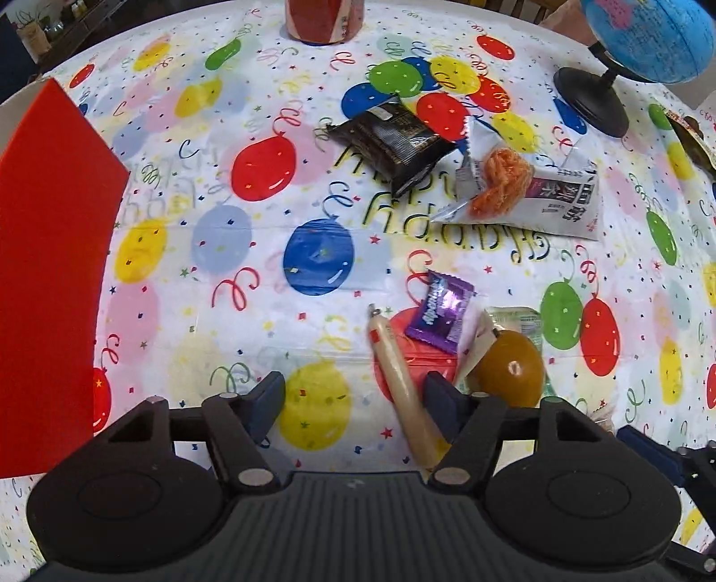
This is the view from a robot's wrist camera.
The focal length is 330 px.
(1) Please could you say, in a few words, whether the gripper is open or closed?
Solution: The gripper is open.
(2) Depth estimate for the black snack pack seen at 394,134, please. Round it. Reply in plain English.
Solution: Roughly 18 cm from the viewpoint.
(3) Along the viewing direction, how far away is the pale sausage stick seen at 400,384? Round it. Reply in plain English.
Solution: Around 16 cm.
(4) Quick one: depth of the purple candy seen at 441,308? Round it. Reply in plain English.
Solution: The camera is 17 cm from the purple candy seen at 441,308.
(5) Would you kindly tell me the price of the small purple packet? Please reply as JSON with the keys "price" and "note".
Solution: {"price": null, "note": "I'm sorry, the price can't be told from the photo."}
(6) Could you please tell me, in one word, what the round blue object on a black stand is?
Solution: Globe
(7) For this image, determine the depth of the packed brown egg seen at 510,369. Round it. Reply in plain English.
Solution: Its depth is about 14 cm.
